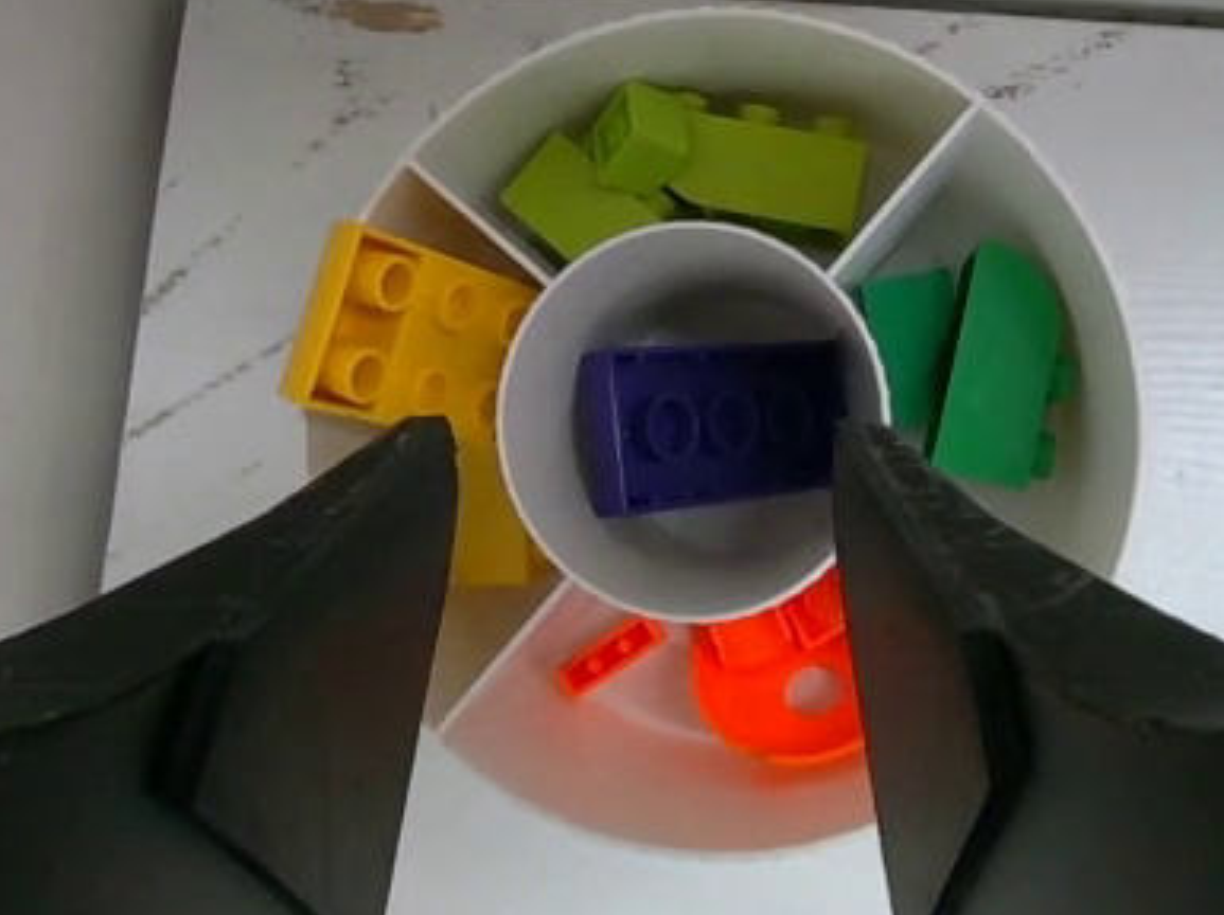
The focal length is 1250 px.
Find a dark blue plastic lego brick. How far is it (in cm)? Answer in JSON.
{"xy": [678, 424], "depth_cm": 19.1}
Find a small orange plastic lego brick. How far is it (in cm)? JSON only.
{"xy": [621, 646], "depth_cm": 27.2}
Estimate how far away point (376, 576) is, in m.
0.112
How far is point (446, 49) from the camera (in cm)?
33.0
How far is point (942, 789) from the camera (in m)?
0.082
